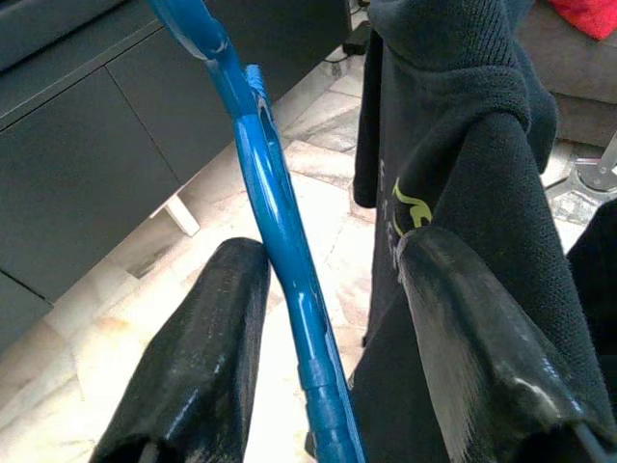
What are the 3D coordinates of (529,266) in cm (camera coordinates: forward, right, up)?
(10.2, 5.7, -1.0)

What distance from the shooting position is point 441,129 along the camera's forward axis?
5.39 inches

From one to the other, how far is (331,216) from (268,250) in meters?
0.919

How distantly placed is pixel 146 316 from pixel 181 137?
0.441 metres

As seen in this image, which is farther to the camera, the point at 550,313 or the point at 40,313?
the point at 40,313

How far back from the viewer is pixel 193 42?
0.091 metres

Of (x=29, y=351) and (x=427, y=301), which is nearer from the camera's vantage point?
(x=427, y=301)

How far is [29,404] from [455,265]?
110.2 cm

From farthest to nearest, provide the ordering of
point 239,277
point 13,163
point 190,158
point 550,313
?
point 190,158, point 13,163, point 550,313, point 239,277

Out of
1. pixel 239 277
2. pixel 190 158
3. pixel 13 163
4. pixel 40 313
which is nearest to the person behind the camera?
pixel 239 277

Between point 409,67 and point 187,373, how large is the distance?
0.136 metres

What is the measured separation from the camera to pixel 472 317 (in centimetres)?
6.5

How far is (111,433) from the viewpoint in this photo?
0.182 ft

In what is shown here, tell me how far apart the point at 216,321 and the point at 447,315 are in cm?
4.1

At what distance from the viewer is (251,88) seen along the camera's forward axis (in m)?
0.109

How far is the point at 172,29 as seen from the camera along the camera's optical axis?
3.51 inches

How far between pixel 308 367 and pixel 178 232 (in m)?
1.063

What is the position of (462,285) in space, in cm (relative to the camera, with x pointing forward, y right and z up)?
(7.2, 2.8, -1.0)

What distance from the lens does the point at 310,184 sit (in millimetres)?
1104

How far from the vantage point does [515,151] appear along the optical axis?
0.111 metres

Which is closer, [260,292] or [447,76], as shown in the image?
[260,292]

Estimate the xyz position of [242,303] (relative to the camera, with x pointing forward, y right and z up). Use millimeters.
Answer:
(70, -13, -13)

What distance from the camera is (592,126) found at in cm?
88.0
